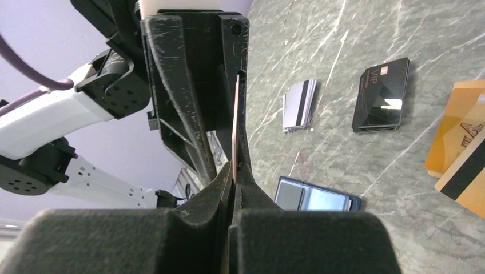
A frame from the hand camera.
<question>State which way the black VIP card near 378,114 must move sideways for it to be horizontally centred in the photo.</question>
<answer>left</answer>
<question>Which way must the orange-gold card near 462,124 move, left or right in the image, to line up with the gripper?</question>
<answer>left</answer>
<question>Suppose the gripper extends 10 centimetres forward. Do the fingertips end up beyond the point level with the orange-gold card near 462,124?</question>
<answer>yep</answer>
